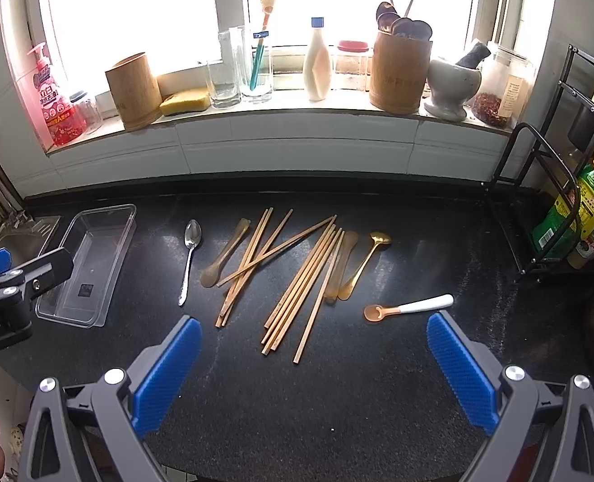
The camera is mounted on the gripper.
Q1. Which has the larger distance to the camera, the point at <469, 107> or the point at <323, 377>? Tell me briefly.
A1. The point at <469, 107>, by depth.

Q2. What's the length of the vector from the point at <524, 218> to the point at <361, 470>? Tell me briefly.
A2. Approximately 0.554 m.

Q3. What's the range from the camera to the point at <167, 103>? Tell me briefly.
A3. 0.438 m or so.

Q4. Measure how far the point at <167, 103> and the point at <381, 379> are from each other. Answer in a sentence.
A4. My estimate is 0.583 m.

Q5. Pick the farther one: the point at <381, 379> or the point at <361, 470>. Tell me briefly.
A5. Looks like the point at <381, 379>.

